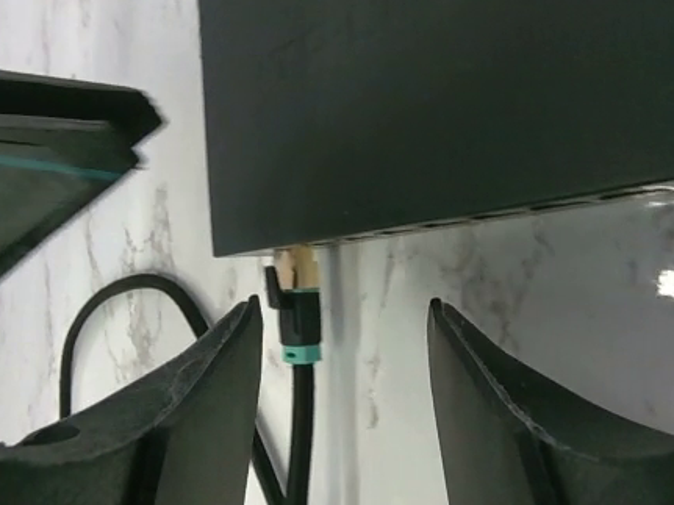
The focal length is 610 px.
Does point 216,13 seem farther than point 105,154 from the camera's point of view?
Yes

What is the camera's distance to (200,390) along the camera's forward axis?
0.09 m

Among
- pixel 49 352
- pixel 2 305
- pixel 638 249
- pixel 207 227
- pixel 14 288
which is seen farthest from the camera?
pixel 2 305

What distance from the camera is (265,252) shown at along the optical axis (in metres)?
0.18

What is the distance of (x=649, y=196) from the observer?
0.385 ft

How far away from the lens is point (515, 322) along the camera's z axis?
14.2 cm

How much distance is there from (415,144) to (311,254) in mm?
61

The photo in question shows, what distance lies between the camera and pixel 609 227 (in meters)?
0.12

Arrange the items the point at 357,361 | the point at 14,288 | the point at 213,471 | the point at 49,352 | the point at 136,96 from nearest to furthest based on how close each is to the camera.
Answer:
1. the point at 213,471
2. the point at 136,96
3. the point at 357,361
4. the point at 49,352
5. the point at 14,288

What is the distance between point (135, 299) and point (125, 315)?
0.02 meters

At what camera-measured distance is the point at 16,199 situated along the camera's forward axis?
5.62 inches

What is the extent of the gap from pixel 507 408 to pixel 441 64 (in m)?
0.07

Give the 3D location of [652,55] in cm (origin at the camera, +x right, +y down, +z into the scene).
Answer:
(4.9, -3.0, 9.1)

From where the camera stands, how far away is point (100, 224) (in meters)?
0.35

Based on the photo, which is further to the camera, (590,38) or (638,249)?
(638,249)

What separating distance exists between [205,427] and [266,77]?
4.31 inches

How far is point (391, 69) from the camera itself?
13.4cm

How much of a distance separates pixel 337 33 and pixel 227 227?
0.234 feet

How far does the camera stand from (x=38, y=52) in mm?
443

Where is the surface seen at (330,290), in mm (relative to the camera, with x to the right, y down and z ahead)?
(-2, 12, 194)

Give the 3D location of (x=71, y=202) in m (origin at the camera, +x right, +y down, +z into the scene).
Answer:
(-0.063, -0.012, 0.145)

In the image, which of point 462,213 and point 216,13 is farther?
point 216,13

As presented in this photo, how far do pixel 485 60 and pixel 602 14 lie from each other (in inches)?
0.93
